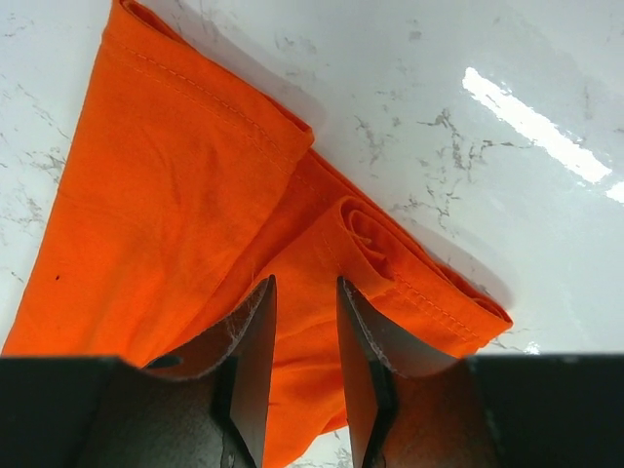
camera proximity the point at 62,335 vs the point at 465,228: the point at 465,228
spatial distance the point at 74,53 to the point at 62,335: 183 millimetres
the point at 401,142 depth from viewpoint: 147 millimetres
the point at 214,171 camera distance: 164 millimetres
